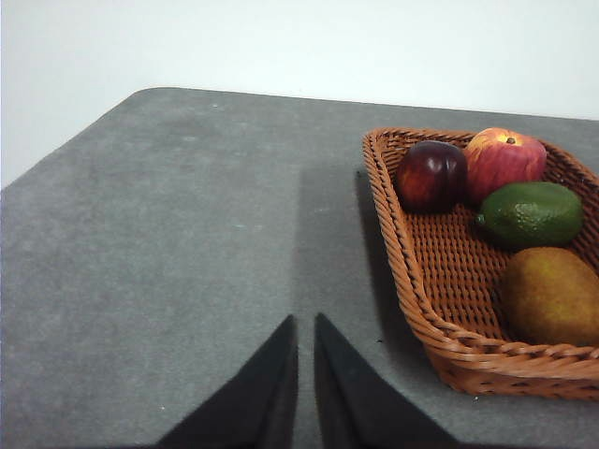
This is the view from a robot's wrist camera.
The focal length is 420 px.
Hooking the wicker basket at x=445, y=268 and towing it rightward across the picture would take it which way, away from the centre or toward the centre?
Answer:
Away from the centre.
The red apple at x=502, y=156 should sit in the middle of the final image. Adding canvas is not allowed, only trimming: which side, right or left?
Answer:
Left.
From the camera's perspective, if the gripper moves sideways to knock the green fruit at x=522, y=214 aside, is the gripper side farthest from the green fruit at x=522, y=214 its left or right?
Answer:
Left.
Which way should the camera pan to bring the wicker basket at x=445, y=268 to the middle of the frame: right or left?
Answer:
Right.
To group a napkin with the red apple, which side of the photo, left or right, should it be placed on?
Answer:
Right.
